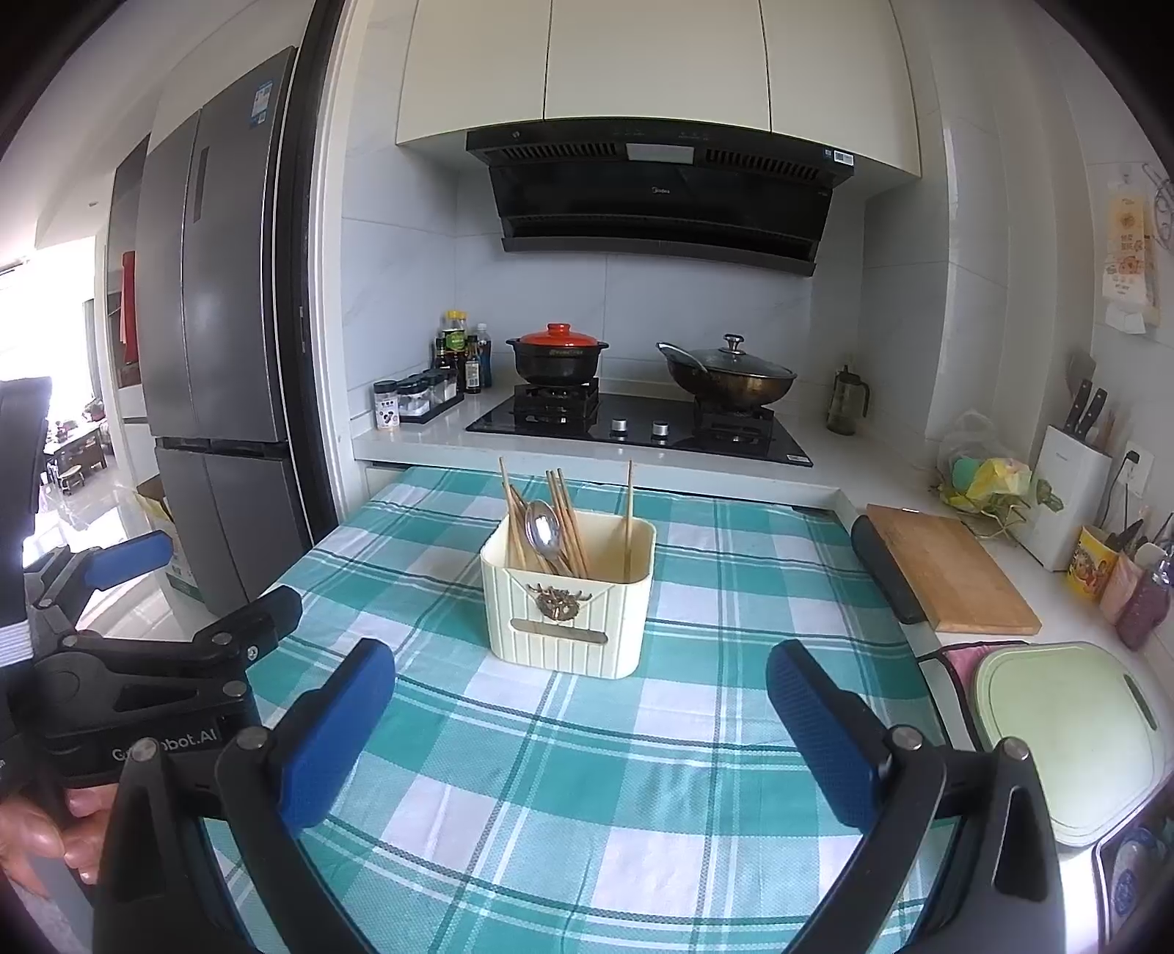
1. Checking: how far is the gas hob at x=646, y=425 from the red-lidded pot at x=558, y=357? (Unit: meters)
0.260 meters
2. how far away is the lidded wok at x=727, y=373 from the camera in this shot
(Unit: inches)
35.0 inches
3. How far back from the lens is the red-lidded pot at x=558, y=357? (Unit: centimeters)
101.1 centimeters
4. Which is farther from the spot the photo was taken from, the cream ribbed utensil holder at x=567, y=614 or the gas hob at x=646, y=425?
the gas hob
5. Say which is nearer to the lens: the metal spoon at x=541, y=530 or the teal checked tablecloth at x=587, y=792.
the teal checked tablecloth
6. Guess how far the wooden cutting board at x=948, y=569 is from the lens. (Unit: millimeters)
479 millimeters
